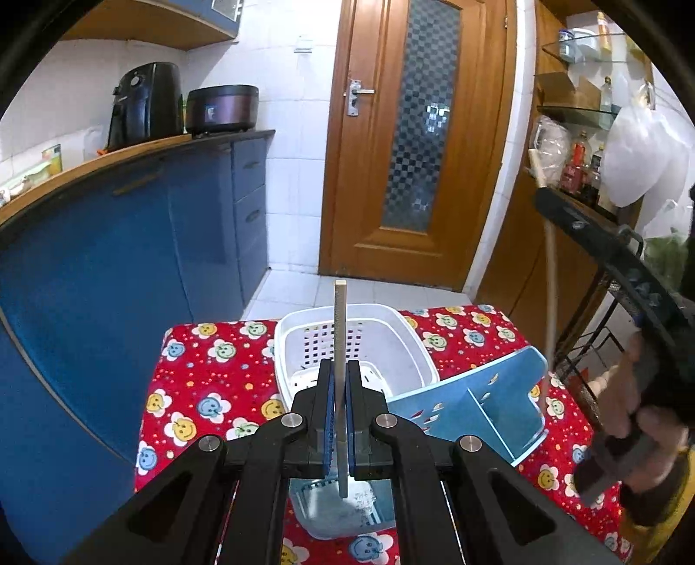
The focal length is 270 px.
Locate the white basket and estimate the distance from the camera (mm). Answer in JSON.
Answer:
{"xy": [417, 343], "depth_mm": 247}

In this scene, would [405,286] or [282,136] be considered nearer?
[282,136]

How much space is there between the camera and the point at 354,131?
1.058 metres

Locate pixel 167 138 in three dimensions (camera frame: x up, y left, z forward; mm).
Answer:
(362, 400, 437)

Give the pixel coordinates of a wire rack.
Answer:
(605, 332)

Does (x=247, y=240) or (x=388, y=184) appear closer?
(x=247, y=240)

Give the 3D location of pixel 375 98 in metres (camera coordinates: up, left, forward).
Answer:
(0.888, -0.152, 0.958)

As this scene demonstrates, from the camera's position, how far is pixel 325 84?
0.944 metres

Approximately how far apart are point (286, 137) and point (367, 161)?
0.413 m

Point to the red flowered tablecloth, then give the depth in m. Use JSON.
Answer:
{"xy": [209, 374], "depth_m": 0.291}

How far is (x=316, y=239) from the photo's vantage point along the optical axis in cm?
143.3

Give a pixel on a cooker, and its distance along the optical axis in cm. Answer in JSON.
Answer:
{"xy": [222, 109], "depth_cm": 76.7}

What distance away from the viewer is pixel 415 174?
117.4 cm

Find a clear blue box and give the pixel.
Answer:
[330, 509]

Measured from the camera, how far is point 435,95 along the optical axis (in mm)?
925

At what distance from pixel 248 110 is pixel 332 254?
0.866 m

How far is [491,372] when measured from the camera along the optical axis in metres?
0.165

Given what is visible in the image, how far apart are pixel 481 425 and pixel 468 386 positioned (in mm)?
31

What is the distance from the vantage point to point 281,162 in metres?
1.185

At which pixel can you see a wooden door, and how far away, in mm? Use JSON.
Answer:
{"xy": [417, 144], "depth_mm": 1081}

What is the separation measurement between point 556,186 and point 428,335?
0.989 meters

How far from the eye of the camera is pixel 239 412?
0.841 ft

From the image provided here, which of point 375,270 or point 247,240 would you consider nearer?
point 247,240
